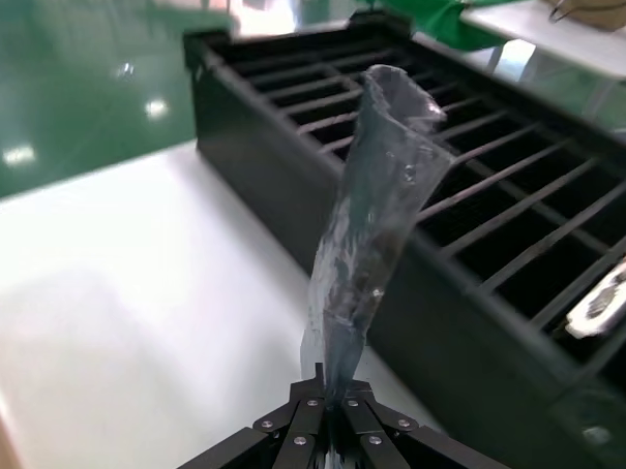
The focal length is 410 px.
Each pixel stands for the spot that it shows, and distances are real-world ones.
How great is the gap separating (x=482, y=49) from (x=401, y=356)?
4.828ft

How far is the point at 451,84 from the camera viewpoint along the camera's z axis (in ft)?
1.74

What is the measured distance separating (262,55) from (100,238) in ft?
0.96

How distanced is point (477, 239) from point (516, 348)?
4.12 inches

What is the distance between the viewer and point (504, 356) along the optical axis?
252 mm

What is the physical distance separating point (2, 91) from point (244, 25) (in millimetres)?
1712

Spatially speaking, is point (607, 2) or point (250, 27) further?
point (250, 27)

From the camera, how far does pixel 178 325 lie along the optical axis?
378 millimetres

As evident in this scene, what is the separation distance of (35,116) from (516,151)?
2.26m

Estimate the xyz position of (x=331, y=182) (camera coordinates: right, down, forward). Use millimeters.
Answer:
(15, -42, 328)

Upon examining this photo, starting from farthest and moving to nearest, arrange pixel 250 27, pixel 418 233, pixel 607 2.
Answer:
pixel 250 27 → pixel 607 2 → pixel 418 233

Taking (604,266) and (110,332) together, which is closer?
(604,266)

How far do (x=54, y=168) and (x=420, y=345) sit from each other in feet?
6.20

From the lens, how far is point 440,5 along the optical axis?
143.3cm

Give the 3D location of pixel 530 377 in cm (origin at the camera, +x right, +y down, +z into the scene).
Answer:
(13.0, 8.6, 24.2)

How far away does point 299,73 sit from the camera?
1.641 feet

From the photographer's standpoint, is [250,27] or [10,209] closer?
[10,209]

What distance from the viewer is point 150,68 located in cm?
246.5

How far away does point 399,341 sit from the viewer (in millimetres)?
339

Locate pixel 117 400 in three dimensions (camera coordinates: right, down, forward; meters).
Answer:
(-0.156, 0.133, 0.324)

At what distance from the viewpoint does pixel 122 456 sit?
298mm

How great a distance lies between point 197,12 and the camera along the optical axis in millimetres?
3219

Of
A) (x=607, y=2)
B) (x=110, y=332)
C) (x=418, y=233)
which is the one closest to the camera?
(x=418, y=233)
